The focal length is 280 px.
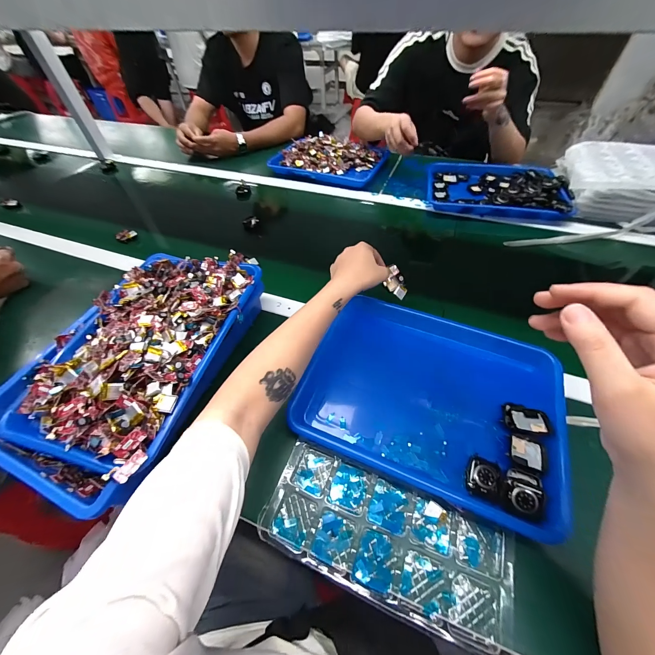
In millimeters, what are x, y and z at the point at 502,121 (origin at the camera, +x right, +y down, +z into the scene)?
(471, -555, 758)

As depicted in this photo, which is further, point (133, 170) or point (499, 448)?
point (133, 170)

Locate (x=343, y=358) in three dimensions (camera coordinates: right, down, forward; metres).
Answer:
(0.026, 0.049, 0.453)

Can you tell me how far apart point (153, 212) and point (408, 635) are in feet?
5.357

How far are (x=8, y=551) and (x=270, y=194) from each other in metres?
1.673

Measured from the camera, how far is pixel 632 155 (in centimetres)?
65.5

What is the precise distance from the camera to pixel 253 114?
127.4cm

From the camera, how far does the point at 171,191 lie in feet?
4.402

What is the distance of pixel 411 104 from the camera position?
1.001m

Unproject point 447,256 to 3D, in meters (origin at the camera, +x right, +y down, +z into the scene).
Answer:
(0.516, -0.306, 1.215)

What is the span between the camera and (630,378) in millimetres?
164

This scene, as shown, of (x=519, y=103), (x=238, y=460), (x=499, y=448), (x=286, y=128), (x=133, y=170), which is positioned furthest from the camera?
(x=133, y=170)

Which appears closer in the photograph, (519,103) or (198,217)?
(519,103)

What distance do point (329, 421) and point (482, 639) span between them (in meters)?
0.251

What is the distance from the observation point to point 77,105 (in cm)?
96.4

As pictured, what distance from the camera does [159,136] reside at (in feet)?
6.886

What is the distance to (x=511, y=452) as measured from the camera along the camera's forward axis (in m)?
0.339

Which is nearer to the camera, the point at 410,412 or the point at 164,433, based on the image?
the point at 164,433

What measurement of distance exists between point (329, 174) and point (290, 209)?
32.83 inches

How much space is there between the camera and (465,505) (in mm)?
317

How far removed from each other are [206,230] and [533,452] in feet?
5.466

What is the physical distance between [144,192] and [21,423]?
47.60 inches

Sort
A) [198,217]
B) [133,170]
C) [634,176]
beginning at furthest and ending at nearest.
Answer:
1. [198,217]
2. [133,170]
3. [634,176]
